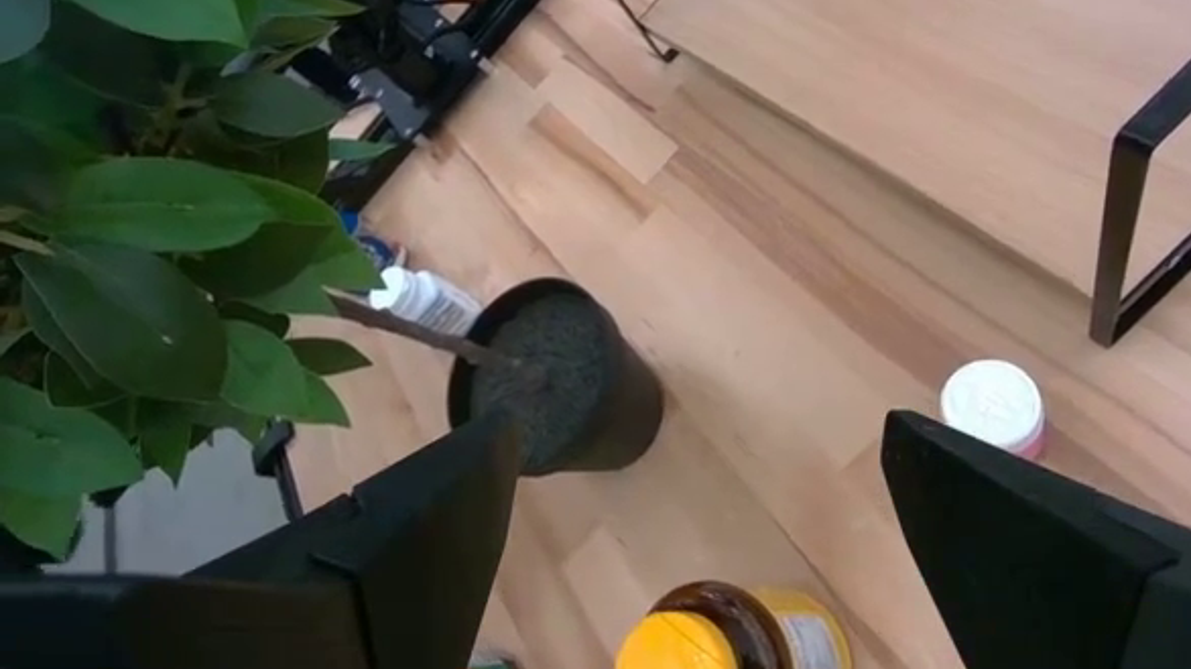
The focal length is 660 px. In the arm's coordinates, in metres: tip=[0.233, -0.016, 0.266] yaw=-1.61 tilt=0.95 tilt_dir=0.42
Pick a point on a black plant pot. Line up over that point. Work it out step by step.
Black plant pot: pixel (590, 411)
Where the gripper would land: (968, 573)
Error right in the image ≈ -0.161 m
Error up in the image ≈ 0.083 m
Image right, in the arm's axes = (cos(yaw), sin(yaw)) = (cos(-1.61), sin(-1.61)) = (-0.039, -0.999)
Image up, in the arm's axes = (-sin(yaw), cos(yaw)) = (0.999, -0.039)
Move = error right × image right + error up × image up = -0.161 × (-0.039, -0.999) + 0.083 × (0.999, -0.039) = (0.089, 0.158) m
New position = tip + move = (0.233, -0.016) + (0.089, 0.158) = (0.322, 0.142) m
Distance to move = √(0.089² + 0.158²) = 0.181 m
Lined up to begin with (within 0.02 m)? 0.181 ≥ 0.02, so no
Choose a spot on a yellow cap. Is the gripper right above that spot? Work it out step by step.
Yellow cap: pixel (675, 651)
Where the gripper would land: (968, 573)
Error right in the image ≈ -0.089 m
Error up in the image ≈ -0.035 m
Image right, in the arm's axes = (cos(yaw), sin(yaw)) = (cos(-1.61), sin(-1.61)) = (-0.039, -0.999)
Image up, in the arm's axes = (-sin(yaw), cos(yaw)) = (0.999, -0.039)
Move = error right × image right + error up × image up = -0.089 × (-0.039, -0.999) + (-0.035) × (0.999, -0.039) = (-0.031, 0.090) m
New position = tip + move = (0.233, -0.016) + (-0.031, 0.090) = (0.202, 0.074) m
Distance to move = √((-0.031)² + 0.090²) = 0.095 m
Lined up (within 0.02 m)? 0.095 ≥ 0.02, so no
